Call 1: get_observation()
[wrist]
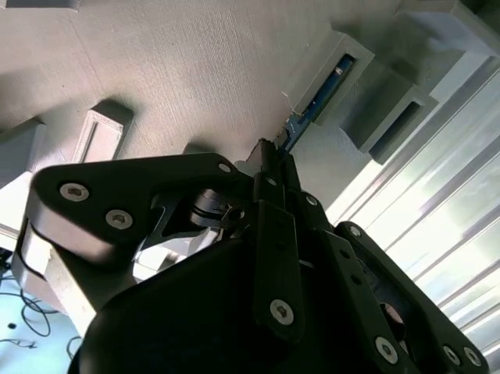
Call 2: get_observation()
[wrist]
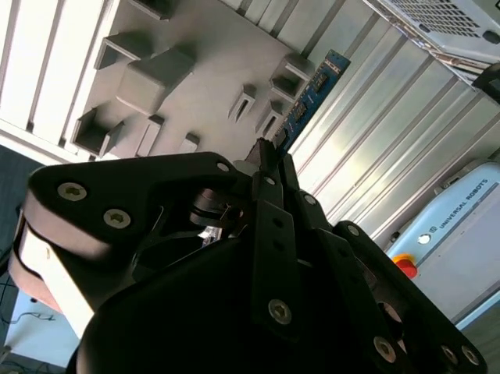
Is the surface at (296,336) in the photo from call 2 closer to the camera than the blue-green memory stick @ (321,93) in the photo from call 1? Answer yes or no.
yes
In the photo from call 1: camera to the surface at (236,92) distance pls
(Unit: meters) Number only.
0.150
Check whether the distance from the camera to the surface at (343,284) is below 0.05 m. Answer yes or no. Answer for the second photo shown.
no
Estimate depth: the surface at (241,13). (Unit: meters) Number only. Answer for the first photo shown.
0.133
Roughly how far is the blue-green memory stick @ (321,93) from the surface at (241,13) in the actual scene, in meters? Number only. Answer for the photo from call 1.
0.050
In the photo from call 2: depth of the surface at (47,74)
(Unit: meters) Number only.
0.346
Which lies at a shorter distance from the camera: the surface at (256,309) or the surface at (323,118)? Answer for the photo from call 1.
surface at (256,309)
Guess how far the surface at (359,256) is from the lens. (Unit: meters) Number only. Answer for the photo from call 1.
0.116
